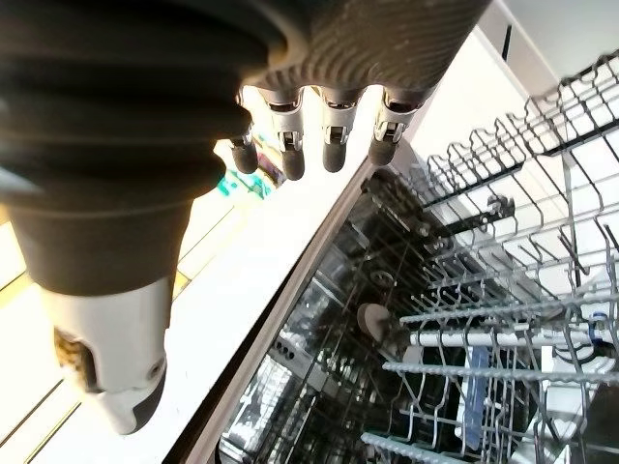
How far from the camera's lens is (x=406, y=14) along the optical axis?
0.064 m

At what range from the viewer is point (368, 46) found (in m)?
0.072

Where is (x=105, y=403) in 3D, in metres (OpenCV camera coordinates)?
(-0.047, 0.039, 0.076)

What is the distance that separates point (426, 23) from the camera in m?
0.067

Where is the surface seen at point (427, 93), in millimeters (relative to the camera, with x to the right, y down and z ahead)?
(48, -56, 112)

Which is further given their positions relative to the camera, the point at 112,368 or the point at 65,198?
the point at 112,368

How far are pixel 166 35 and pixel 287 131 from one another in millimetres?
120

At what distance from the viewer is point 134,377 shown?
0.249 ft

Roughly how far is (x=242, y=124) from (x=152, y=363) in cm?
6.3

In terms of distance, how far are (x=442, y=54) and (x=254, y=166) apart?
0.125 meters

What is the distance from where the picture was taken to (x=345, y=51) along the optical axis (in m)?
0.073

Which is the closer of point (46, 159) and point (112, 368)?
point (46, 159)

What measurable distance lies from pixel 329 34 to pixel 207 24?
0.030 m

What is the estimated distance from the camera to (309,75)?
0.081 meters

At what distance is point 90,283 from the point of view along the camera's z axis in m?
0.060

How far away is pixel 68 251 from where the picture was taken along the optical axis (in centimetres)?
5.6

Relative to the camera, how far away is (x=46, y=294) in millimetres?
61

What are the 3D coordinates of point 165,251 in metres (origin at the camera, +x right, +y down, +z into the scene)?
(-0.028, 0.001, 0.066)

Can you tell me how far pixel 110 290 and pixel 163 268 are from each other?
0.43 inches

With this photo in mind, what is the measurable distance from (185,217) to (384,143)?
0.129 metres
